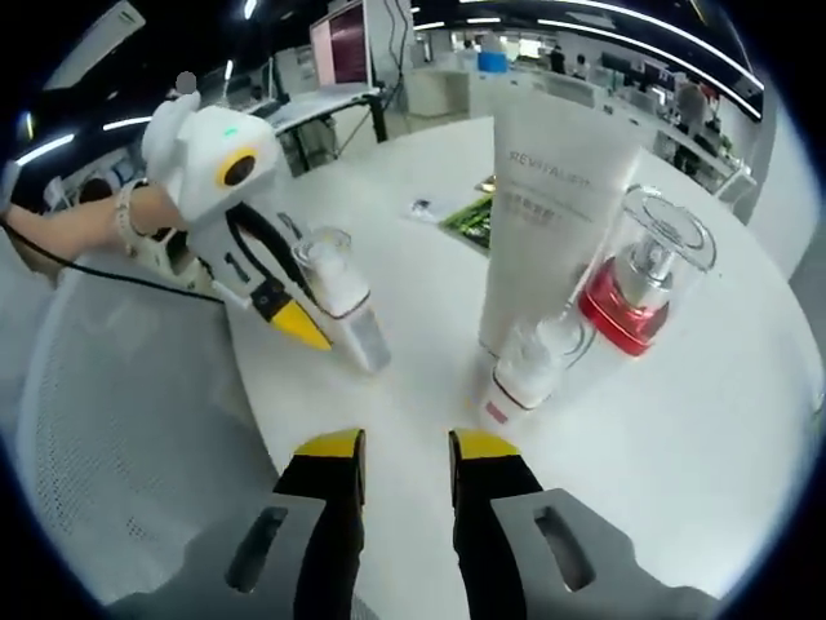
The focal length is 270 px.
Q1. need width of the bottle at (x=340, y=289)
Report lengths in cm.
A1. 2.9 centimeters.

